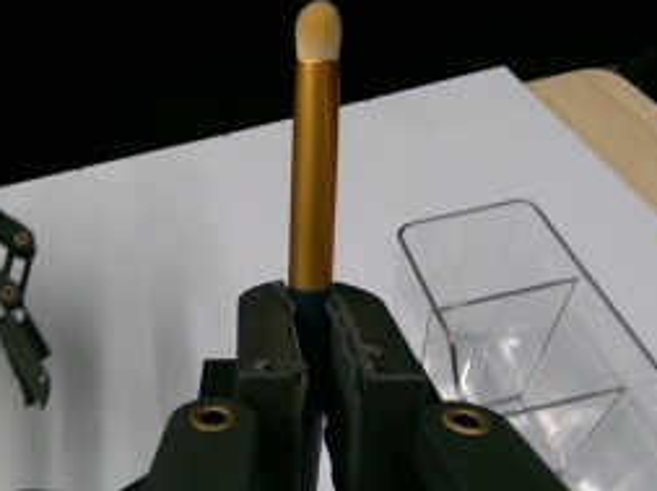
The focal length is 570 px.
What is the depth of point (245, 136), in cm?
47.0
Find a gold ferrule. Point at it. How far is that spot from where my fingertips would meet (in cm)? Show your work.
Where the fingertips would meet: pixel (293, 319), depth ≈ 11.2 cm
Gold ferrule: pixel (315, 71), depth ≈ 8.5 cm
Forward = object depth − fingertip depth = 8.5 − 11.2 = -2.7 cm
Right of the fingertips ≈ 0.1 cm
Down from the fingertips ≈ -3.9 cm
Straight-line distance = √(forward² + right² + down²) = √((-2.7)² + 0.1² + (-3.9)²) = 4.7 cm
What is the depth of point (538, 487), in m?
0.057
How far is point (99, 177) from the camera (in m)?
0.457
